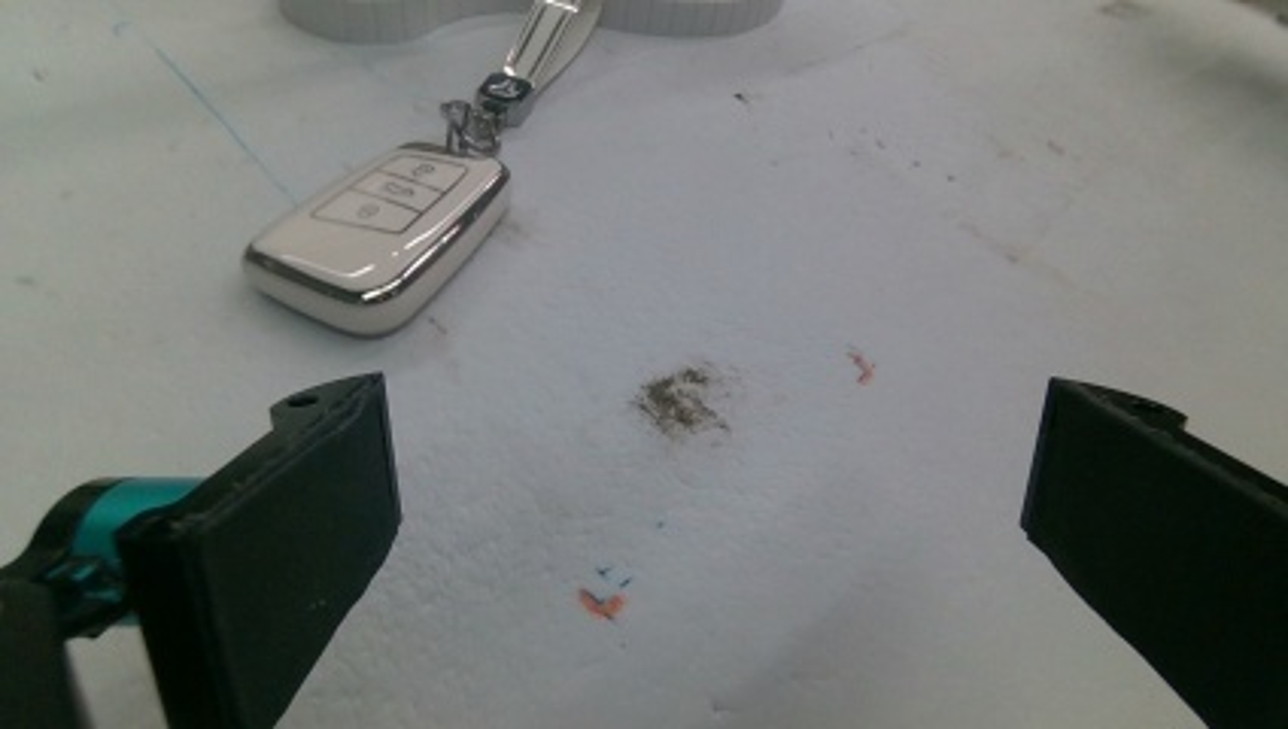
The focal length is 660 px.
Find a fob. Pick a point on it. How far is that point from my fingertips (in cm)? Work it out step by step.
Where the fingertips would meet: pixel (700, 408), depth ≈ 11.4 cm
Fob: pixel (356, 259), depth ≈ 15.5 cm
Ahead = object depth - fingertip depth = 15.5 - 11.4 = 4.1 cm
Right of the fingertips ≈ -7.8 cm
Down from the fingertips ≈ -3.2 cm
Straight-line distance = √(ahead² + right² + down²) = √(4.1² + (-7.8)² + (-3.2)²) = 9.4 cm
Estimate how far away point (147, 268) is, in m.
0.162
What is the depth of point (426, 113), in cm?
22.3
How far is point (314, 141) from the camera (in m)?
0.204
